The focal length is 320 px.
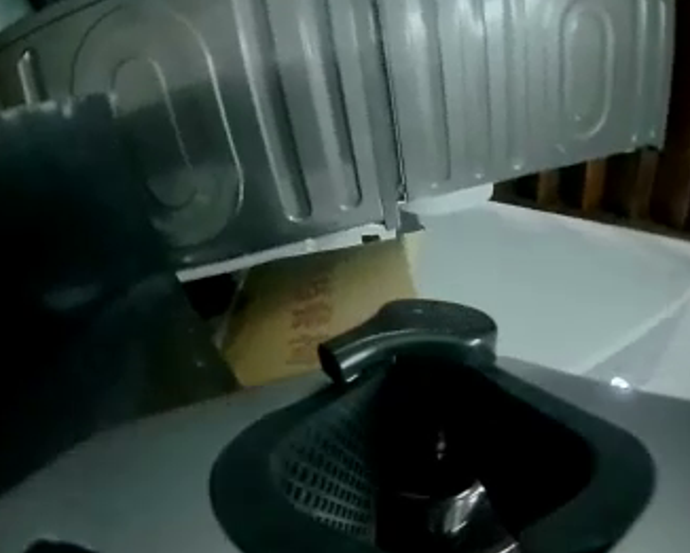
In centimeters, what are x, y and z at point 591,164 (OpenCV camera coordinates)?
(130.4, -56.0, 129.9)

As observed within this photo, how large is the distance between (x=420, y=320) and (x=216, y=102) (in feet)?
1.635

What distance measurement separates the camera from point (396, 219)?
0.609 metres

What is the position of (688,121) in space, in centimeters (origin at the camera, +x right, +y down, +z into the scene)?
(156.8, -64.6, 81.5)

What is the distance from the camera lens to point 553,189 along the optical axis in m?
1.589

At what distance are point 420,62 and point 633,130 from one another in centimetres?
63.3

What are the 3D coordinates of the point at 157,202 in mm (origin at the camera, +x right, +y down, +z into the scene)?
(-324, -112, 524)

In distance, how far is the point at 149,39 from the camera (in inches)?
14.84

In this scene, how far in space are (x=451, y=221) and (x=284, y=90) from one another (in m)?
1.758

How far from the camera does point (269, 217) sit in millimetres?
567

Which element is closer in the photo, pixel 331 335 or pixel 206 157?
pixel 206 157

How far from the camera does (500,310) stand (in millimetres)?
1333

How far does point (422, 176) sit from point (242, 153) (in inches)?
12.51

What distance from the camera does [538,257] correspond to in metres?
1.522

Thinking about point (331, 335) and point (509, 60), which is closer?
point (509, 60)

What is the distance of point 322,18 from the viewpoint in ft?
1.278

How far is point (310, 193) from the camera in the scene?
0.550m

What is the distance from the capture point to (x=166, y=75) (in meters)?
0.412

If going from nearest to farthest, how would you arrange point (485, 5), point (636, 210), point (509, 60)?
1. point (485, 5)
2. point (509, 60)
3. point (636, 210)

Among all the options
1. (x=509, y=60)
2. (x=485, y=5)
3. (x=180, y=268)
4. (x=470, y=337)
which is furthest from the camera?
(x=180, y=268)

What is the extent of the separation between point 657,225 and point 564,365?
1.042m

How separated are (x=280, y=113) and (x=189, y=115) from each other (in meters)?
0.144

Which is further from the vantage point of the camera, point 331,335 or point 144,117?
point 331,335
